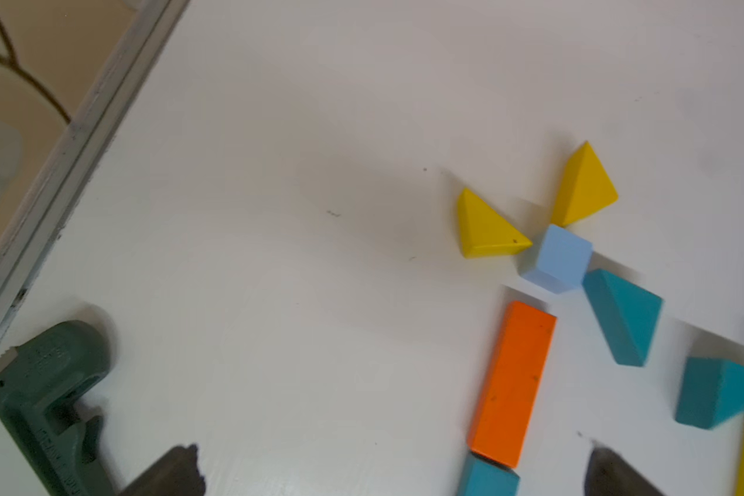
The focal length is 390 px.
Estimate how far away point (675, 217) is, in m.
0.277
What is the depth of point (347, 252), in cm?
26.6
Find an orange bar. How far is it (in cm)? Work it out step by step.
Pixel: (497, 433)
Edge pixels: (487, 376), (536, 391)
Span in pixels = √((536 − 487)² + (391 − 376)²) = 51 px
True span ≈ 3.1 cm
Depth = focal length × true span / span in pixels = 390 × 3.1 / 51 = 23.7 cm
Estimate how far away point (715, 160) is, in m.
0.287
